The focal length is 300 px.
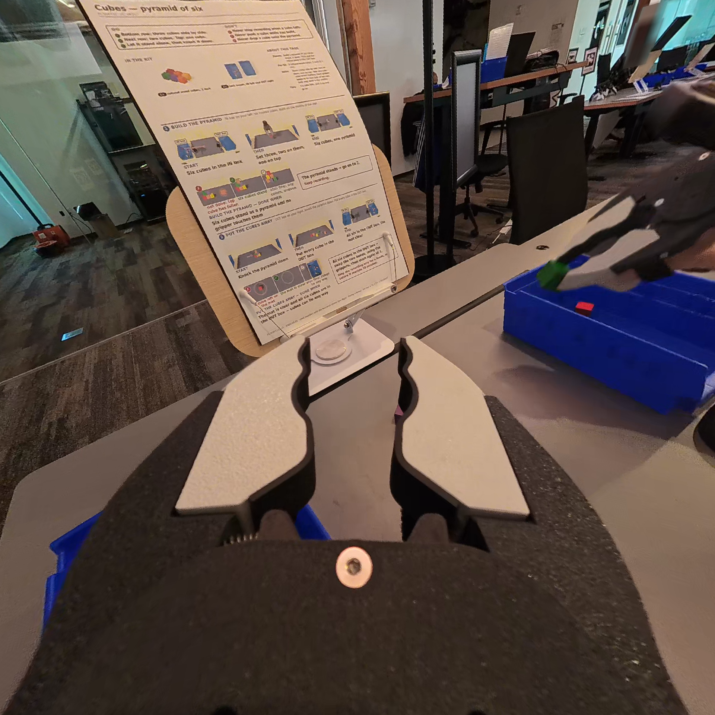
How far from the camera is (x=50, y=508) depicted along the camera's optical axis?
1.431 feet

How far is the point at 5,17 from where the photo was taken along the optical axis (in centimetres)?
366.8

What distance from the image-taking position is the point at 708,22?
182.67 inches

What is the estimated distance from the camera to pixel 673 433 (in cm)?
38.7

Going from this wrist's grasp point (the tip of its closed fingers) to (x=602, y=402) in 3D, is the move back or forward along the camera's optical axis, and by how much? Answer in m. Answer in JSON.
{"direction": "forward", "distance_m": 0.293}

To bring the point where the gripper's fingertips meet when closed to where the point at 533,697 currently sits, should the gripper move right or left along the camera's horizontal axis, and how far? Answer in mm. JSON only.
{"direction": "right", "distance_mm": 23}

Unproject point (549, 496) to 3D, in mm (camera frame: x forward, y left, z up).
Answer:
(65, -42, -30)

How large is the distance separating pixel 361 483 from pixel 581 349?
0.39 metres

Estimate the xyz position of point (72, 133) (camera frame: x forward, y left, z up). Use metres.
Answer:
(4.437, 4.217, 3.313)

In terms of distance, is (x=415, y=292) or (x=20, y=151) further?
(x=20, y=151)

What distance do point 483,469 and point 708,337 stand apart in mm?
661

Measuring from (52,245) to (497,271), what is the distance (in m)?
7.07

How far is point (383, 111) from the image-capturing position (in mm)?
902

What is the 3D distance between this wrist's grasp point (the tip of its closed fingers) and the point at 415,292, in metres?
0.66

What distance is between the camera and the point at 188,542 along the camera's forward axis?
56mm

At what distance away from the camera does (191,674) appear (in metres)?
0.04

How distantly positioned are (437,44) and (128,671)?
6486mm

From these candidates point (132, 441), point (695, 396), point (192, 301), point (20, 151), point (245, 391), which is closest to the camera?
point (245, 391)

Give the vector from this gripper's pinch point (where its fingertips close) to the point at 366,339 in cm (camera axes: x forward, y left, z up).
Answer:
(48.6, -1.9, 2.9)

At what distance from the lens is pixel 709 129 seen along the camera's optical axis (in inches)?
8.39

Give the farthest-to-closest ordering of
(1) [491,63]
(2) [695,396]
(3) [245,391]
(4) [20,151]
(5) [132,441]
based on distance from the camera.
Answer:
1. (4) [20,151]
2. (1) [491,63]
3. (5) [132,441]
4. (2) [695,396]
5. (3) [245,391]

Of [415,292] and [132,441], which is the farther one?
[415,292]

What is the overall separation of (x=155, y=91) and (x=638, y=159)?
18.370 ft

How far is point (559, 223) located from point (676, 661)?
1449mm

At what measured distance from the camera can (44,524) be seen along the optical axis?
0.42m

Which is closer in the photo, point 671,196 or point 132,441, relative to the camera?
point 671,196

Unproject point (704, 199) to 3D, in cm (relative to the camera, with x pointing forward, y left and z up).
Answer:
(24.8, -28.7, 13.1)
